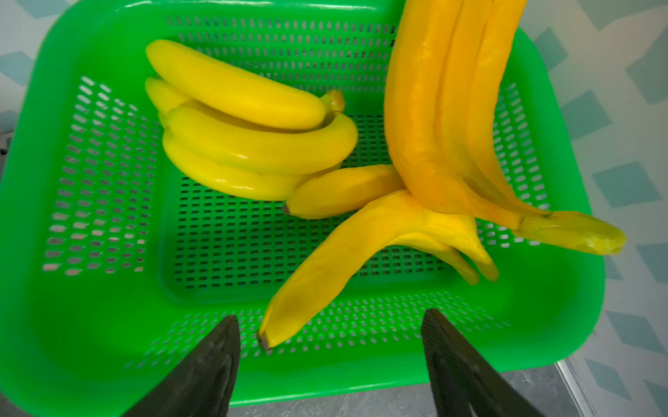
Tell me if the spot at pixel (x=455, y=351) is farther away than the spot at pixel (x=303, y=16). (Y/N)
N
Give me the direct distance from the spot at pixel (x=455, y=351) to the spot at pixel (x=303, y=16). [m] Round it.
Around 0.23 metres
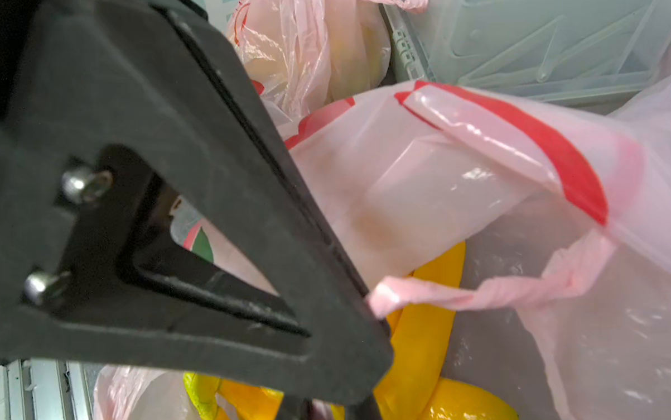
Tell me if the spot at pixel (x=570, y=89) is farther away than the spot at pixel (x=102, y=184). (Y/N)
Y
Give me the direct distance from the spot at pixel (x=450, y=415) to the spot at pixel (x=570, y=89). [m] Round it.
Around 0.29 metres
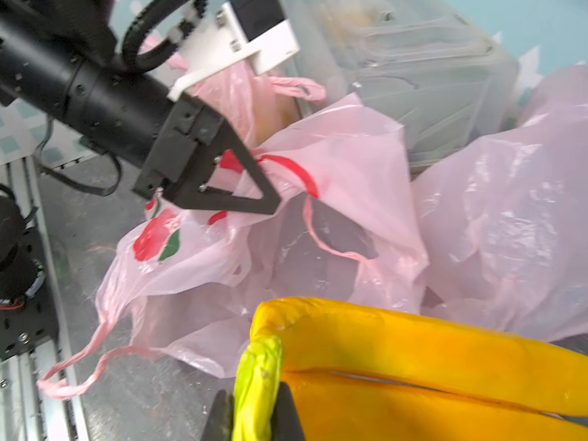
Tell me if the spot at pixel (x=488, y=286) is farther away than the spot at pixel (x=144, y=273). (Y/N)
Y
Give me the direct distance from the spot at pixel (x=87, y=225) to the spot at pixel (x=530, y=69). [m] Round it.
Around 0.75 metres
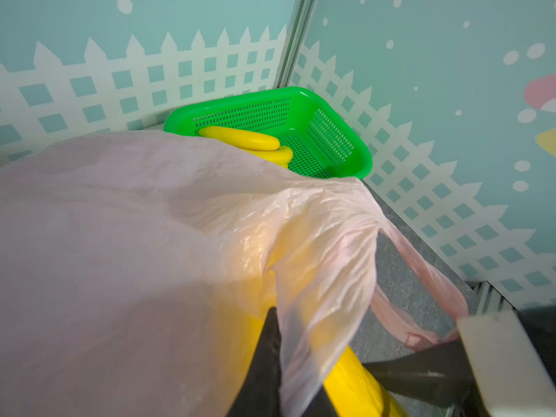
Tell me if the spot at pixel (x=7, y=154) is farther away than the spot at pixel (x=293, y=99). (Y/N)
N
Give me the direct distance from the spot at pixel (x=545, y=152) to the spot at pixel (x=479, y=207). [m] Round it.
Around 0.14 metres
